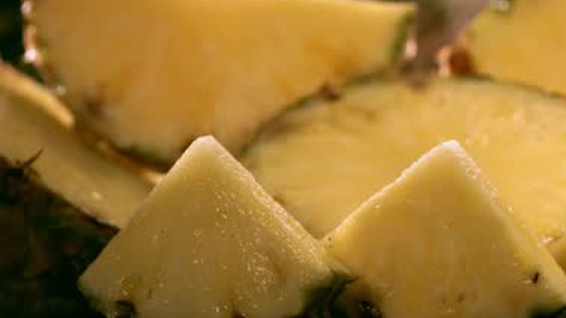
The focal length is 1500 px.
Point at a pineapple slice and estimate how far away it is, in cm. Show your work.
Location: (191, 48)
Edge pixels: (27, 42), (397, 54)
Size in the image = √((397 - 27)² + (54 - 42)²) = 370 px
True size ≈ 10.5 cm
Depth = focal length × true size / size in the image = 1500 × 10.5 / 370 = 42.6 cm
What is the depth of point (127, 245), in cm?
33.1
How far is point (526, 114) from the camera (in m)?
0.40
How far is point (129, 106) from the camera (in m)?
0.42
